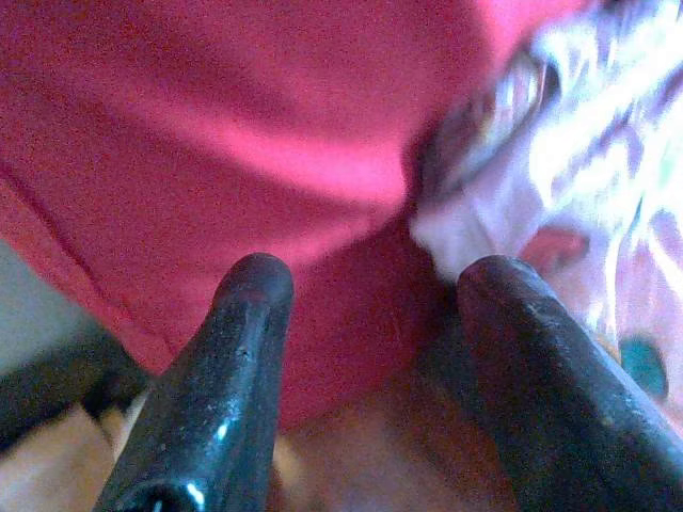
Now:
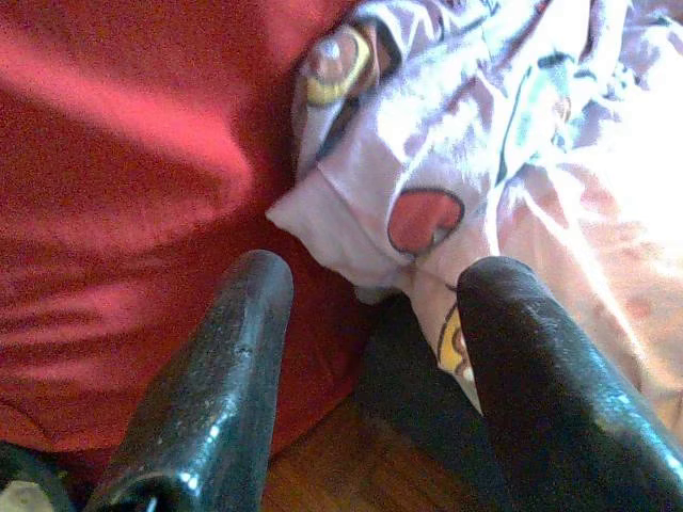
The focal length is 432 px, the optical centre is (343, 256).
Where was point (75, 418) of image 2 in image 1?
hidden
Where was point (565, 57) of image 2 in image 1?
out of view
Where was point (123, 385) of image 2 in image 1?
hidden
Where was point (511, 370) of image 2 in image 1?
on the gripper
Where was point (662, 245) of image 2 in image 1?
out of view
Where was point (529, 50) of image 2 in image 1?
out of view
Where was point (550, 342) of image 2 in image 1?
on the gripper
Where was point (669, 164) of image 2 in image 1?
out of view
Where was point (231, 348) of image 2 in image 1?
on the gripper
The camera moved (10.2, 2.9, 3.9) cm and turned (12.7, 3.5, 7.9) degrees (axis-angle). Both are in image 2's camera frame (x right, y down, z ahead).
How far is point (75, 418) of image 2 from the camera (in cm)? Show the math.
Match in image 1: hidden, so can't triangulate
Depth ≈ 31.7 cm
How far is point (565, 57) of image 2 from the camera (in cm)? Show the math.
Match in image 1: out of view, so can't triangulate
Depth ≈ 35.6 cm
